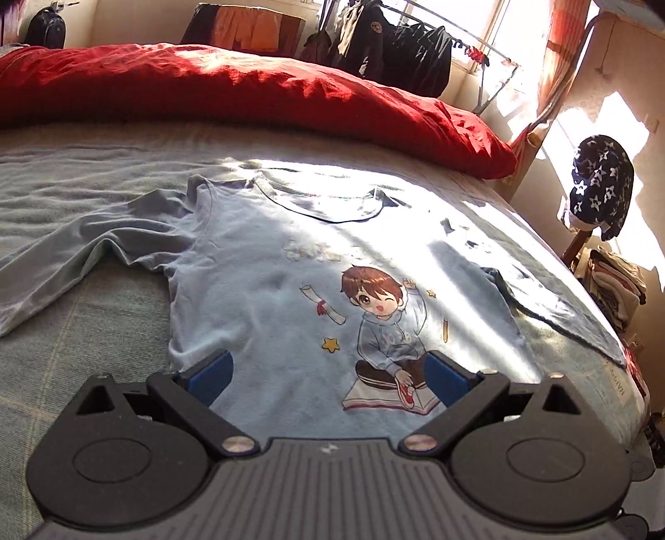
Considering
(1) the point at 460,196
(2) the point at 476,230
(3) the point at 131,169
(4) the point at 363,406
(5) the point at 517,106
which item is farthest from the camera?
(5) the point at 517,106

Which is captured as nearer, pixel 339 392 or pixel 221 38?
pixel 339 392

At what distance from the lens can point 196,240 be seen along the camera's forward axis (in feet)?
0.897

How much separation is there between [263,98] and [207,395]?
63.3 cm

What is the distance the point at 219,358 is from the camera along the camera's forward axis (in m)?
0.127

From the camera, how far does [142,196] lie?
296 millimetres

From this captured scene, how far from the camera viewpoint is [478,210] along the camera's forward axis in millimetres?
641

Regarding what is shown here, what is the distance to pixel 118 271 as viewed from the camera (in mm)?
224

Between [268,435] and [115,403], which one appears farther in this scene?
[268,435]

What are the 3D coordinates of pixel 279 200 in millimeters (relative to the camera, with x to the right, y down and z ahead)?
(-63, -101, 382)

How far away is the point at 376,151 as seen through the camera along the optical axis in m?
0.685

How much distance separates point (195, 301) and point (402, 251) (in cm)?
24.4

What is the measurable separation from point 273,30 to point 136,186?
5.063ft

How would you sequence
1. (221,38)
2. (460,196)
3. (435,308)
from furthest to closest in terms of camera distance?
(221,38)
(460,196)
(435,308)

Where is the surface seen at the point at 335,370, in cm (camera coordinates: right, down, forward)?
(0.5, 6.6, 22.2)

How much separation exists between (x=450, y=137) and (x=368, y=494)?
93.2cm

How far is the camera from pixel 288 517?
1.52 inches

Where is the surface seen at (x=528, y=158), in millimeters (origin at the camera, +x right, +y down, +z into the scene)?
(1332, -811, 1635)

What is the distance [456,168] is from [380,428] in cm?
84.6

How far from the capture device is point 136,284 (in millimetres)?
223

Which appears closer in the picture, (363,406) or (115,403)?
(115,403)

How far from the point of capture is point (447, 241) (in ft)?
1.387

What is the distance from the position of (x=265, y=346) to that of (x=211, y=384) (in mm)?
103
